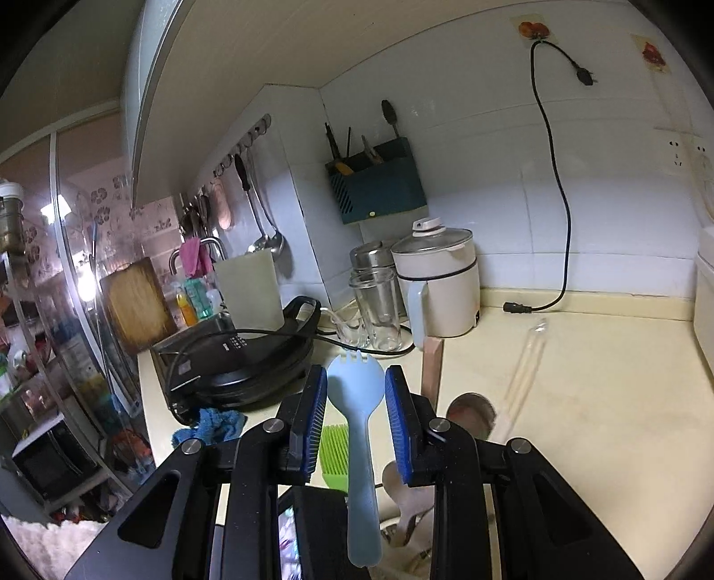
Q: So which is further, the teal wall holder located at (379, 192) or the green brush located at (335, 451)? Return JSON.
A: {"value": "teal wall holder"}
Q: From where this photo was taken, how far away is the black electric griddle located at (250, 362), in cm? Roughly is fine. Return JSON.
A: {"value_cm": 44}
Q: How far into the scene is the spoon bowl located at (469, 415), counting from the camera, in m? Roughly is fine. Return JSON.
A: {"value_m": 0.11}
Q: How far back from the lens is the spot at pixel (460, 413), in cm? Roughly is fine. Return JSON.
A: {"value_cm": 12}
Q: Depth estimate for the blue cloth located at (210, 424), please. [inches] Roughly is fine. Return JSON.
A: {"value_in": 14}
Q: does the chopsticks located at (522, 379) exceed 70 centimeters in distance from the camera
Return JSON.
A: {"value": false}
